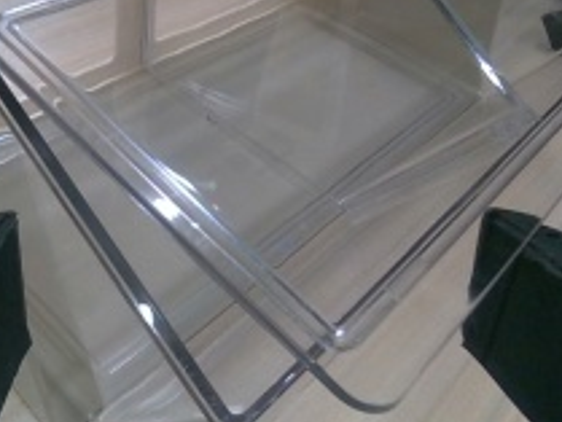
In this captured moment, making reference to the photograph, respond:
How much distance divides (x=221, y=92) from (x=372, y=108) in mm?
75

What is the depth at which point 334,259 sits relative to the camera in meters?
0.225

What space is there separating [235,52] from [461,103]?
0.119 meters

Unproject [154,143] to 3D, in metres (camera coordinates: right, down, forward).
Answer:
(-0.054, -0.029, 0.243)

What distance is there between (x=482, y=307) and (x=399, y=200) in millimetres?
159

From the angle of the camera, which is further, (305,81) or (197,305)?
(305,81)

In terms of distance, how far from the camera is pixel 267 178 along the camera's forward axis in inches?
9.65

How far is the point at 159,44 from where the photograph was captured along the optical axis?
0.290 m

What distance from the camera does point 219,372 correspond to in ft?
0.595

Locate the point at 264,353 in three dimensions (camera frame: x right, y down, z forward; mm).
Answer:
(-6, 46, 190)

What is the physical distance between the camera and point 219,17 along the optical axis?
0.322 meters

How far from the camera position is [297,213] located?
0.235 meters

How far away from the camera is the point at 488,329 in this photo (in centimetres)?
9.7

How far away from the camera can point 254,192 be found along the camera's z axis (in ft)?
0.780

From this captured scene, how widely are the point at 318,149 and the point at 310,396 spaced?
0.118 metres

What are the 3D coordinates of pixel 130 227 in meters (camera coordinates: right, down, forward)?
(-0.056, 0.006, 0.210)

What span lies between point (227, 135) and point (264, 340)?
10.1 cm

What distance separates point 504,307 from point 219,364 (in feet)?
0.359

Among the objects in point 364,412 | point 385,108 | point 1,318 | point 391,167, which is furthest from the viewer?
point 385,108

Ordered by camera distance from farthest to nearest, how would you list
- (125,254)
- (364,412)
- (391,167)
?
(391,167), (125,254), (364,412)

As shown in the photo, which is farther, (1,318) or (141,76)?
(141,76)

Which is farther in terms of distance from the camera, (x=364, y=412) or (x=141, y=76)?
(x=141, y=76)

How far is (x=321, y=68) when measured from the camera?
1.016ft
